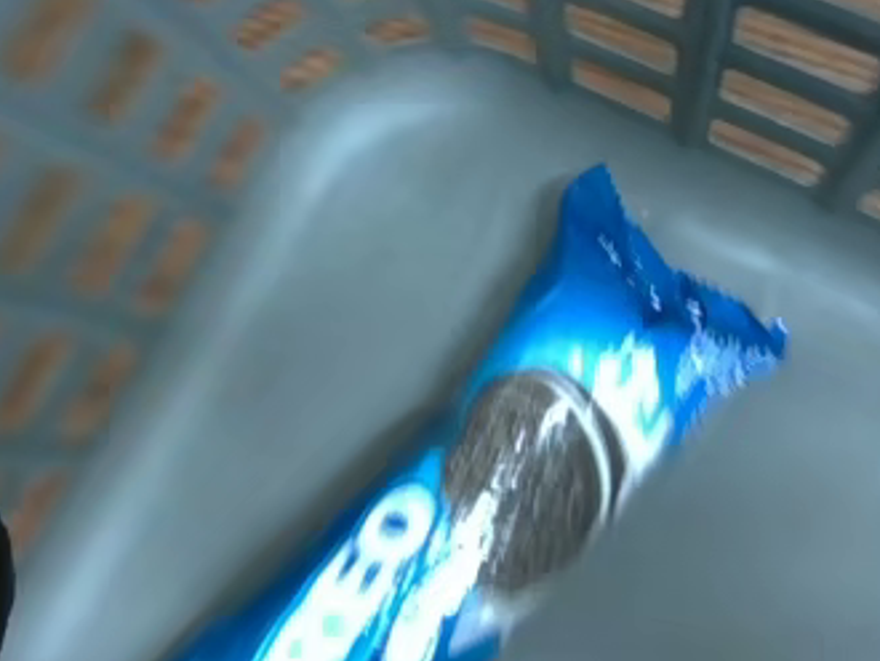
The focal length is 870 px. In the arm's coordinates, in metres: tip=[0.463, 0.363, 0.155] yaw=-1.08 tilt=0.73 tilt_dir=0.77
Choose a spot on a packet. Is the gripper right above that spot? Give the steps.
Packet: at (358, 646)
Where the gripper would land: (559, 504)
Error right in the picture ~ -0.044 m
Error up in the picture ~ -0.032 m
Picture right, in the arm's axes = (cos(yaw), sin(yaw)) = (cos(-1.08), sin(-1.08)) = (0.471, -0.882)
Picture up, in the arm's axes = (-sin(yaw), cos(yaw)) = (0.882, 0.471)
Move = error right * picture right + error up * picture up = -0.044 * (0.471, -0.882) + (-0.032) * (0.882, 0.471) = (-0.049, 0.024) m
New position = tip + move = (0.463, 0.363) + (-0.049, 0.024) = (0.414, 0.387) m
Distance to move = sqrt((-0.049)**2 + 0.024**2) = 0.055 m
Lined up (within 0.02 m)? 0.055 >= 0.02, so no
